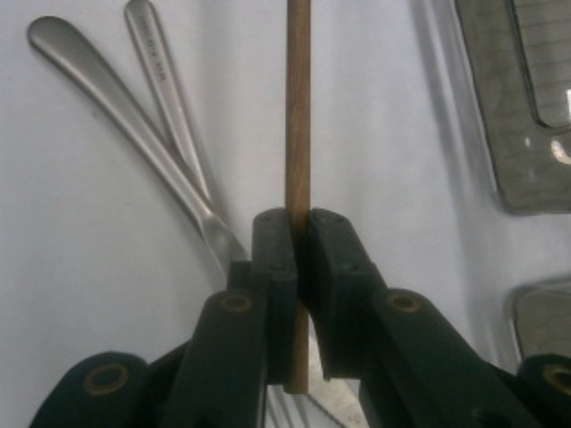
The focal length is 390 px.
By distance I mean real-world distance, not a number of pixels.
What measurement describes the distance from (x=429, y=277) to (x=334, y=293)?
124 millimetres

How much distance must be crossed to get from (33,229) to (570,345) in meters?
0.222

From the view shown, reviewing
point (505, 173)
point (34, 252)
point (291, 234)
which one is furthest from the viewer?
point (505, 173)

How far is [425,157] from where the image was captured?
0.614ft

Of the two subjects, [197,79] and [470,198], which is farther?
[470,198]

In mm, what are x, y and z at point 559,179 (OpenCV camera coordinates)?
(108, -14, 159)

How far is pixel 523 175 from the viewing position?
175 millimetres

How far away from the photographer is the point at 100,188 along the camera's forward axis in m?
0.156

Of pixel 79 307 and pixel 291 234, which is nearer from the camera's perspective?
pixel 291 234

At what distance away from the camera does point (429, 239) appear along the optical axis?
185 millimetres

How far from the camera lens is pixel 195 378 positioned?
0.171 feet

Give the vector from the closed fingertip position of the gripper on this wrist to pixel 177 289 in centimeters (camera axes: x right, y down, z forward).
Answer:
(-4.8, 2.3, 4.8)

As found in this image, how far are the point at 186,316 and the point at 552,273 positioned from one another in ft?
0.582

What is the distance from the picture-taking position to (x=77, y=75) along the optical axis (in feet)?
0.499

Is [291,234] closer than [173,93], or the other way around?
[291,234]

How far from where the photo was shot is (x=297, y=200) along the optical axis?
92 millimetres

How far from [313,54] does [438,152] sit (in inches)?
2.95

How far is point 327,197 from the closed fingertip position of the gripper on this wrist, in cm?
6.8

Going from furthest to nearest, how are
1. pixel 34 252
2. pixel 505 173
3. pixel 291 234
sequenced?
pixel 505 173
pixel 34 252
pixel 291 234

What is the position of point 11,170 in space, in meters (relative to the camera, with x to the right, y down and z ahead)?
(-0.111, -0.018, 0.150)

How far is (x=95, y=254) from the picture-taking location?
15.5 centimetres

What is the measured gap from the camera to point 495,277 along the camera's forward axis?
0.627 feet

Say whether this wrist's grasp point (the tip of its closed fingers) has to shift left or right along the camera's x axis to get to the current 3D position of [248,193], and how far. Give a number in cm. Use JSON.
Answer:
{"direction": "left", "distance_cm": 1.9}

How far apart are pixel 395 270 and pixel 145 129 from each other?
0.126m

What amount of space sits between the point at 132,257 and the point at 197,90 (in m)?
0.077

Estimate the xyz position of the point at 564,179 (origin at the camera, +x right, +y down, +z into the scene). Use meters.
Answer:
(0.109, -0.014, 0.157)

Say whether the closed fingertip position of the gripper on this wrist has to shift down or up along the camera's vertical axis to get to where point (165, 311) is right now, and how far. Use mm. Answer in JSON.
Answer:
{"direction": "down", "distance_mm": 32}
